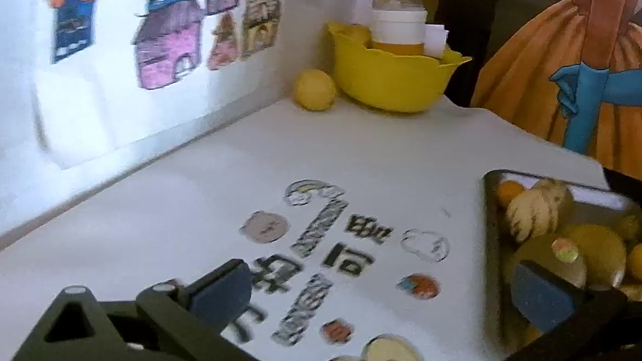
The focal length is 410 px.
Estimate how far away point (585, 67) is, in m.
0.817
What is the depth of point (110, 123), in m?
0.261
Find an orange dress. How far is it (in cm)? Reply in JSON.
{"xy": [624, 48], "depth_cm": 76.9}
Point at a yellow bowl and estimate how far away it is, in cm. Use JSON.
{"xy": [396, 76], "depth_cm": 54.2}
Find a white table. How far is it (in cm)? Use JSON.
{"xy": [267, 179], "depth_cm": 37.2}
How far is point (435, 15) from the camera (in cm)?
68.2
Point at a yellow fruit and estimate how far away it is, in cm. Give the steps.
Pixel: (313, 90)
Opposite edges: (294, 80), (335, 100)
Span in pixels = √((335 − 294)² + (100 − 80)²) = 46 px
Real span ≈ 6.1 cm
Depth = focal length × real span / span in pixels = 410 × 6.1 / 46 = 54.4 cm
